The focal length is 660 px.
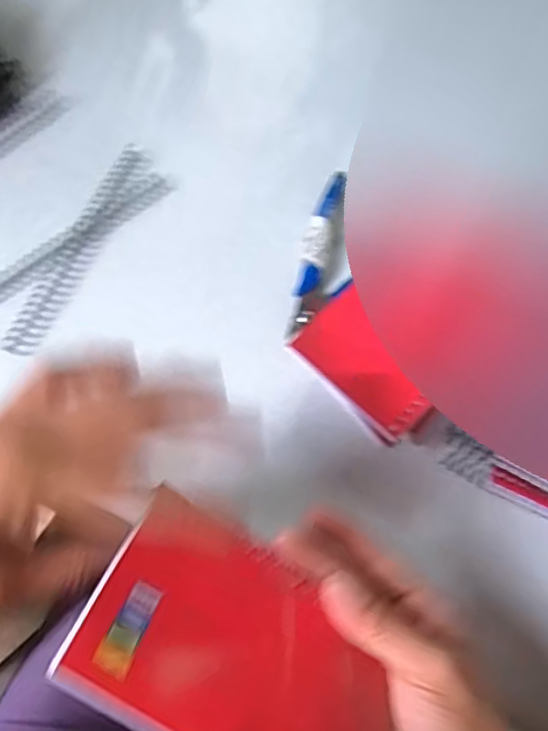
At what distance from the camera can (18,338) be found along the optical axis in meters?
0.400

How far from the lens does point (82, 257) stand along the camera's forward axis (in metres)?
0.431

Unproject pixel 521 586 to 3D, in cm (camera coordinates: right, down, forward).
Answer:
(13.4, 12.0, 34.7)

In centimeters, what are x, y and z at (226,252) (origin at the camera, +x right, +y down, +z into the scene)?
(-3.1, -7.4, 44.0)

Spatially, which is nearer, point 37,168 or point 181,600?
point 181,600

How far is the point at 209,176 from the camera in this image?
1.542 feet

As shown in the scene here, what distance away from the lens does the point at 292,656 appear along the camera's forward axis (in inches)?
9.93

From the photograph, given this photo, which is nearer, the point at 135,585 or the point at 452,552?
the point at 135,585

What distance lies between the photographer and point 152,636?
0.230 meters

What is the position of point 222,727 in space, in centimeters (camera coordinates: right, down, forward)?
(-1.8, 13.0, 22.8)

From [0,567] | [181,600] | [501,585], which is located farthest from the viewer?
[501,585]

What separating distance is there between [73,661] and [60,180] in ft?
1.154

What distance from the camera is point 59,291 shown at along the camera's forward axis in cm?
42.1

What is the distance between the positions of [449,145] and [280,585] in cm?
50.9

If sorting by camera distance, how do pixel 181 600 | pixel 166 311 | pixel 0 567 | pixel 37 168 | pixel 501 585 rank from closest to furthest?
pixel 0 567 → pixel 181 600 → pixel 501 585 → pixel 166 311 → pixel 37 168

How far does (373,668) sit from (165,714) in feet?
0.295

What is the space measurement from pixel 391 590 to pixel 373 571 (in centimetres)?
1.2

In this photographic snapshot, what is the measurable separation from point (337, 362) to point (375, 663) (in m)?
0.160

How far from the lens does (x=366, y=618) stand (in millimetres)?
264

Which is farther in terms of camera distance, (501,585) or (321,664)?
(501,585)

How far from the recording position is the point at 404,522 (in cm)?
36.4

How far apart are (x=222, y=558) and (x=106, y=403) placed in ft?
0.258

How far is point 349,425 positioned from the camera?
1.249ft
